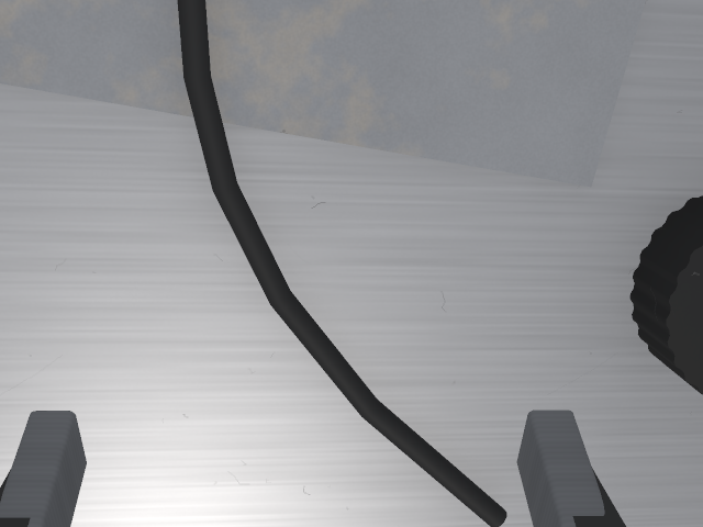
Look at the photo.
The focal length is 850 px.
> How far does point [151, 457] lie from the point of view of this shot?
23.1 cm
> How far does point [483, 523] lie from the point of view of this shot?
25.5 cm
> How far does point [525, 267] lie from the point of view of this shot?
23.1 cm
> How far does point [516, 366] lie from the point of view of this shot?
24.0 cm
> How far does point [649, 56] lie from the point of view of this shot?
21.9 cm
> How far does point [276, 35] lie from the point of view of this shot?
20.1 cm
